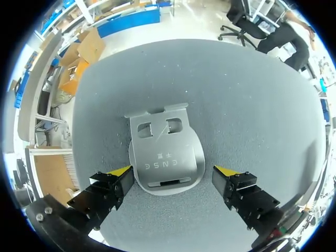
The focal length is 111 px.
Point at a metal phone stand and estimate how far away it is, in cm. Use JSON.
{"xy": [165, 149], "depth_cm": 10.5}
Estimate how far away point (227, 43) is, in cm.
15.3
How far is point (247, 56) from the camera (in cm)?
15.1
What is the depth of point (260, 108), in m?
0.137
